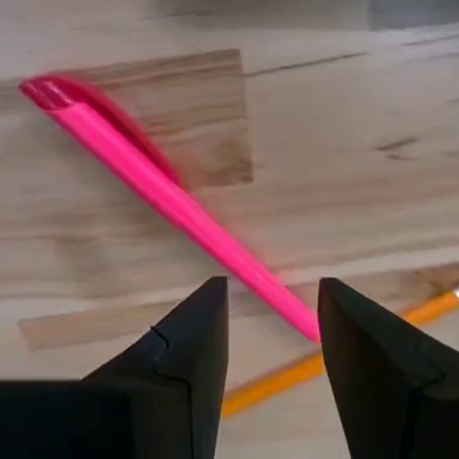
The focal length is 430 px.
**Question:** For alignment with the pink pen located at (145, 176), is a rightward move of the end effector required? Yes or no?
**Answer:** no

**Question:** Along the approach axis, how far is the pink pen located at (145, 176) ahead of the jaws?
**Answer:** 36mm

**Question:** Looking at the wrist camera feed, what's the up/down separation between the pink pen located at (145, 176) and the gripper's pointing line?
**Answer:** up by 24mm

